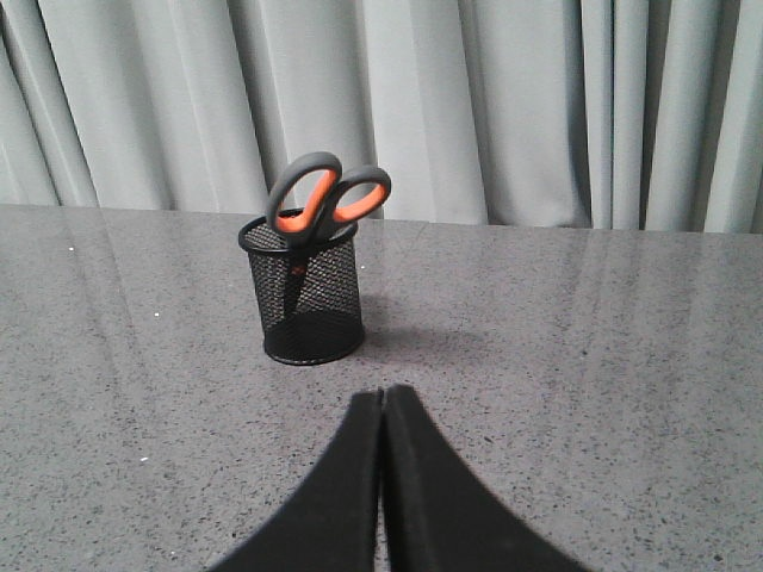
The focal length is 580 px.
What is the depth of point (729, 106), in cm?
56.7
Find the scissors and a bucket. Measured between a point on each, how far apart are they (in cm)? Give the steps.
Scissors: at (324, 203), depth ≈ 36.3 cm
Bucket: at (303, 298), depth ≈ 42.1 cm
Difference in the image plane ≈ 6.6 cm
Depth difference = 42.1 − 36.3 = 5.8 cm
Distance = √(difference in the image plane² + depth difference²) = √(6.6² + 5.8²) = 8.8 cm
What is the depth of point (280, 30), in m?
0.66
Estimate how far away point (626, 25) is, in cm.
55.9
